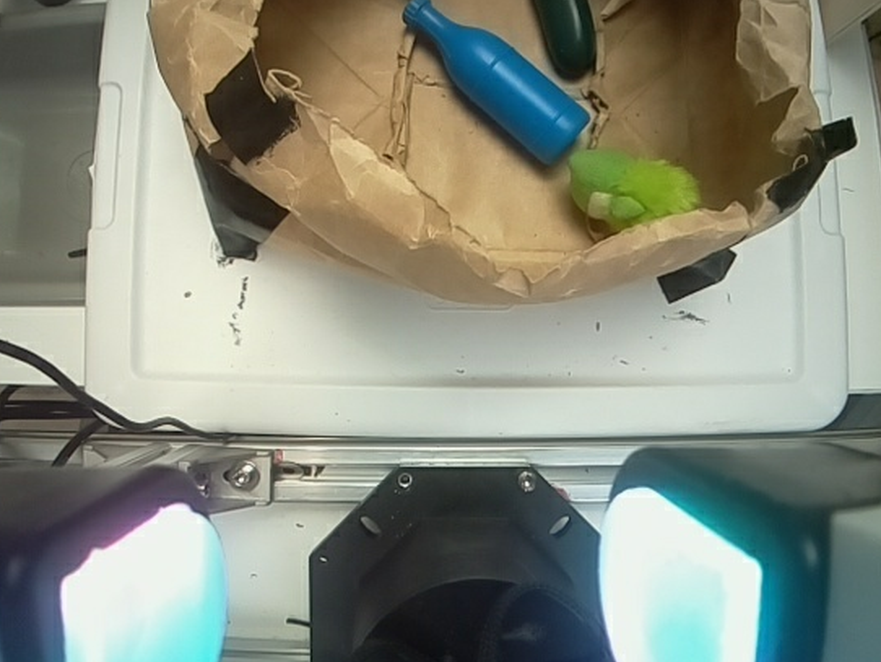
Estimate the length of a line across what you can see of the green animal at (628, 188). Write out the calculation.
Physical span ≈ 5.5 cm
Edge pixels: (571, 194), (696, 183)
Apparent span = √((696 - 571)² + (194 - 183)²) = 125 px
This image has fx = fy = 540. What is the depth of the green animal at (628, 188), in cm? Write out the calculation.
Depth = focal length · physical span / apparent span = 540 · 5.5 / 125 = 23.8 cm
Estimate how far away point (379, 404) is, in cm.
28.0
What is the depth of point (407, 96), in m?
0.282
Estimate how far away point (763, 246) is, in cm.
28.4
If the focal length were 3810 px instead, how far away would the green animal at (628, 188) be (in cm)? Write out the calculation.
Depth = focal length · physical span / apparent span = 3810 · 5.5 / 125 = 167.6 cm
